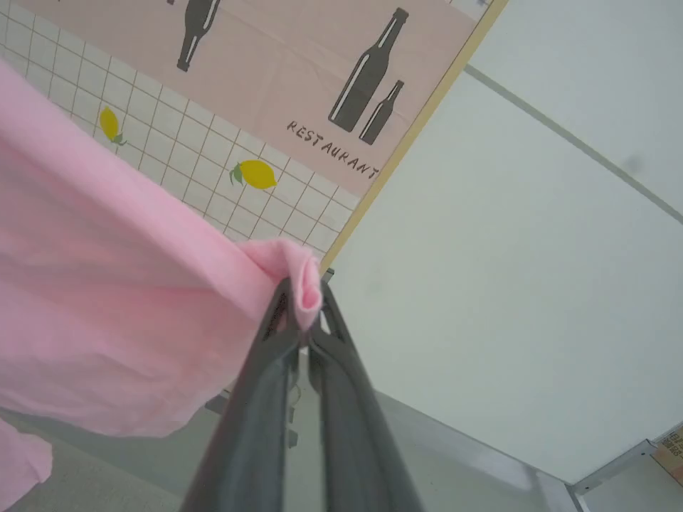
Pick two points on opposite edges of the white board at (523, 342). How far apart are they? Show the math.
Physical size ≈ 78.8 cm
Opposite edges: (462, 431), (630, 187)
Apparent size = √((630 − 462)² + (431 − 187)²) = 296 px
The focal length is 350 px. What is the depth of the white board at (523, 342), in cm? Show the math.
Distance from the camera = focal length × physical size / apparent size = 350 × 78.8 / 296 = 93.2 cm
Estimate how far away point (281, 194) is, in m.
0.646
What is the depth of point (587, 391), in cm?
94.0
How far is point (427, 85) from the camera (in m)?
0.545
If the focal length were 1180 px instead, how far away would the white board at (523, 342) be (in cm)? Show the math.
Distance from the camera = focal length × physical size / apparent size = 1180 × 78.8 / 296 = 314.1 cm
